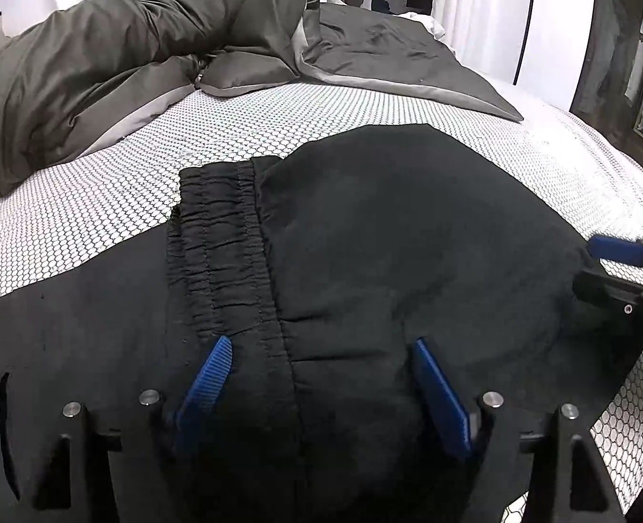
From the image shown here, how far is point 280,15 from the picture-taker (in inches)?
17.05

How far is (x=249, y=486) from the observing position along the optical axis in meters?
0.086

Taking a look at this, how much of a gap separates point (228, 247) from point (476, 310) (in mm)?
142

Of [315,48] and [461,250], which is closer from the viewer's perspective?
[461,250]

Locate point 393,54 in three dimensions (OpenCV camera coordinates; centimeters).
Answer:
(15.3, -44.2, 50.1)

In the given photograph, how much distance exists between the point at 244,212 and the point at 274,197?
0.022 meters

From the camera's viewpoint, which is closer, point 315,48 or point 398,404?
point 398,404

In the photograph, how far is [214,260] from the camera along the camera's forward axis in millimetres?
155

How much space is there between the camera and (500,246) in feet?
0.539

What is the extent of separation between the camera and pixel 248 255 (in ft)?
0.519

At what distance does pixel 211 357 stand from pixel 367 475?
7.6cm

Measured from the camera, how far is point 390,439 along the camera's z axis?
0.329 feet

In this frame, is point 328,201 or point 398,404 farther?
point 328,201

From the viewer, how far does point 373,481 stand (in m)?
0.089

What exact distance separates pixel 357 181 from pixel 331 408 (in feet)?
0.457

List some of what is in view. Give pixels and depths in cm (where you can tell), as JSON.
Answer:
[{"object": "grey duvet", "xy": [104, 53]}, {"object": "gathered elastic waistband", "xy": [221, 243], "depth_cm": 16.1}, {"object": "bed", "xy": [104, 210]}, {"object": "black pants", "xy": [400, 248], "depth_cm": 16.4}]

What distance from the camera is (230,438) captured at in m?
0.099

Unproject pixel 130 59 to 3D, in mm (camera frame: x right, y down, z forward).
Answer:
(-365, -389, 373)
